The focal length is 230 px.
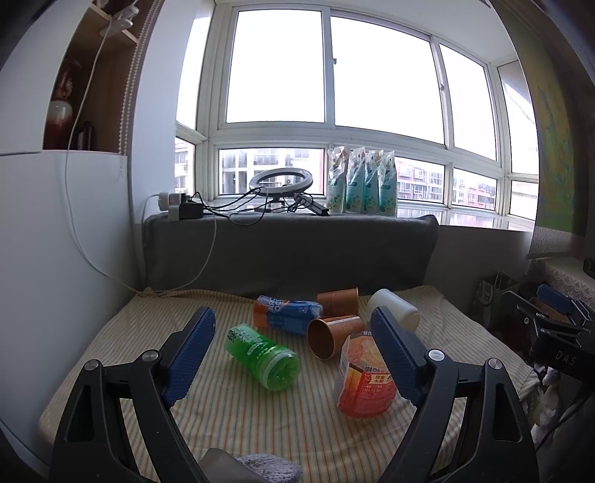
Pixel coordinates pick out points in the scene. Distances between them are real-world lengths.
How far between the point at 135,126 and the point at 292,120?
914 millimetres

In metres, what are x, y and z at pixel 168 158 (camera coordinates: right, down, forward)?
(-0.457, -0.323, 0.702)

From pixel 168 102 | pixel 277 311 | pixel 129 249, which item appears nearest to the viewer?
pixel 277 311

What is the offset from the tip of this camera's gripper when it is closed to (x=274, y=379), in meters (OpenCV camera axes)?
(-0.024, 0.136, 0.128)

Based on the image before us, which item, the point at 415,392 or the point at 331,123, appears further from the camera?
the point at 331,123

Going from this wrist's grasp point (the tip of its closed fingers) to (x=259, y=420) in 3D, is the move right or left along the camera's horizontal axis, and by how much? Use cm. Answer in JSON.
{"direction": "left", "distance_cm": 4.3}

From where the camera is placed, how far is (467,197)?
52.33 inches

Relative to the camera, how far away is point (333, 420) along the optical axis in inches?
8.72

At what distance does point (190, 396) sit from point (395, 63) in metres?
1.899

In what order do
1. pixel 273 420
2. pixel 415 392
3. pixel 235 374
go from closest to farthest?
pixel 415 392 → pixel 273 420 → pixel 235 374

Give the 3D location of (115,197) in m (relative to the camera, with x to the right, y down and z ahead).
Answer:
(-0.458, -0.128, 0.448)

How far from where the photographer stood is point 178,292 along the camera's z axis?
53.2 cm

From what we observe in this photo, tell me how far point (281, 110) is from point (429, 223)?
103.7 cm

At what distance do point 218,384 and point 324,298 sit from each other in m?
0.257

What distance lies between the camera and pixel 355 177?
70.4 centimetres

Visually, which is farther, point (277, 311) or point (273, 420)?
point (277, 311)

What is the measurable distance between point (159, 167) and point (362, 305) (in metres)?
0.755

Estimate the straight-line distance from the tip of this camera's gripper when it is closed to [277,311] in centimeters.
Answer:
27.9

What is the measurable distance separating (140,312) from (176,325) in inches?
4.55

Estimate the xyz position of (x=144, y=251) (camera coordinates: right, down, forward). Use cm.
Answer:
(-40.6, 1.1, 53.1)

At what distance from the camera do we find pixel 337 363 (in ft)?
1.081

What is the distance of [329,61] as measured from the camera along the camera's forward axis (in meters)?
1.056

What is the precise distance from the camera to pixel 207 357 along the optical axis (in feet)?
1.095

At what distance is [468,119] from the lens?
1.164 meters

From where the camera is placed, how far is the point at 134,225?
0.533 metres

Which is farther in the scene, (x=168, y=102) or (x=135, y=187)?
(x=168, y=102)

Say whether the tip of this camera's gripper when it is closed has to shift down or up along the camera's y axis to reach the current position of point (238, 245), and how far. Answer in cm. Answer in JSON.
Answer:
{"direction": "up", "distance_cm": 3.9}
